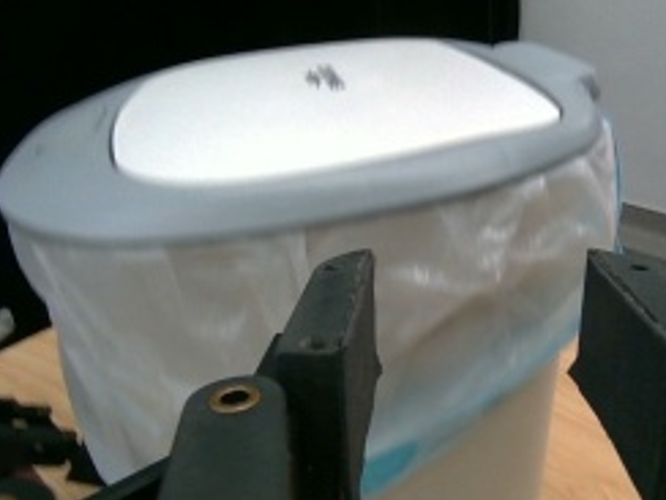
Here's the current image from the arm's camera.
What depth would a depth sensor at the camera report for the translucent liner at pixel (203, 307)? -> 16.7 cm.
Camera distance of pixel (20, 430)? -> 33.5 cm.
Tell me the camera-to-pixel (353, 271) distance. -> 9.7 cm.
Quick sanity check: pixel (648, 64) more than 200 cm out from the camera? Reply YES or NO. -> NO.
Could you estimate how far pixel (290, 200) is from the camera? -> 16.1 cm.
